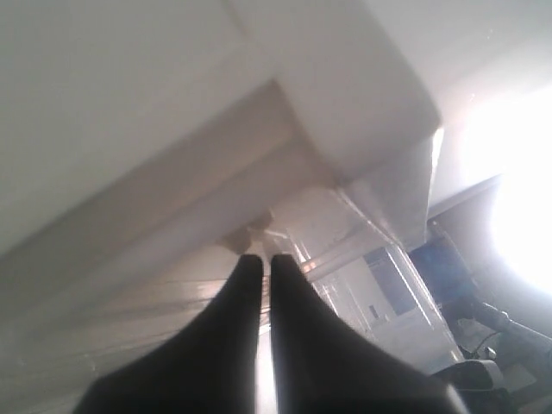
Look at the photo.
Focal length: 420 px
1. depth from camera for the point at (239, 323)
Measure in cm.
Somewhere near 8.1cm.
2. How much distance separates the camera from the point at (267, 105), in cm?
It's roughly 7.6cm from the lens.
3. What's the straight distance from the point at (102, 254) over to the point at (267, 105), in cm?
Looks like 4.6cm.
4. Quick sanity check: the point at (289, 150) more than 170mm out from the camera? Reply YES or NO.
NO
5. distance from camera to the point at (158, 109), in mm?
Somewhere near 82mm.
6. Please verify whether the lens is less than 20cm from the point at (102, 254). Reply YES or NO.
YES
